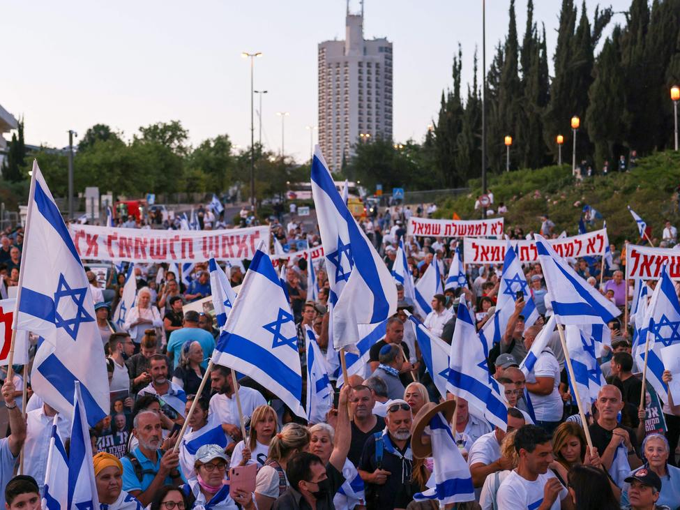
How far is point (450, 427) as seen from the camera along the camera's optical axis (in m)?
6.17

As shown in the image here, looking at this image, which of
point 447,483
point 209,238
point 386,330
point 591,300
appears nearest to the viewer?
point 447,483

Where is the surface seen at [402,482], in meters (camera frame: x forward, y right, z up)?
(6.29, 0.39, -1.42)

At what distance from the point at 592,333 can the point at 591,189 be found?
31688 mm

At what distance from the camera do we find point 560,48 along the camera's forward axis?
50450 mm

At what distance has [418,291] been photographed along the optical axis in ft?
50.3

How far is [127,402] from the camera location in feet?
26.2

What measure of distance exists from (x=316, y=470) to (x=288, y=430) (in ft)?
1.91

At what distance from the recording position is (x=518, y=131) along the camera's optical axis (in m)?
55.7

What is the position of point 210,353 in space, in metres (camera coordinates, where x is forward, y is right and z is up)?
(10.18, -1.32, -1.00)

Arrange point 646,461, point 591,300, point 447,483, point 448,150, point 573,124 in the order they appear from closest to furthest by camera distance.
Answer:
point 447,483 → point 646,461 → point 591,300 → point 573,124 → point 448,150

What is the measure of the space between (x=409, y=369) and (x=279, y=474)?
354cm

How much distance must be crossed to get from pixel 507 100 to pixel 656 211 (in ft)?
79.1

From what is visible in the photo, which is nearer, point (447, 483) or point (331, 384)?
point (447, 483)

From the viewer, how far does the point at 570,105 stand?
50.6 metres

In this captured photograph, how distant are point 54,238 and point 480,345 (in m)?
3.06

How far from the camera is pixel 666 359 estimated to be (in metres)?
8.33

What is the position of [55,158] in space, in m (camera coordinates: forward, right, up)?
(69.69, -19.77, 6.69)

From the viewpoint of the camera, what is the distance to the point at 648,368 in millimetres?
8486

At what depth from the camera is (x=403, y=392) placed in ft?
28.5

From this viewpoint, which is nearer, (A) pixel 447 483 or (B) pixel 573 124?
(A) pixel 447 483

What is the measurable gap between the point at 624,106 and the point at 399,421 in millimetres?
41925

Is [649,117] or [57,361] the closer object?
[57,361]
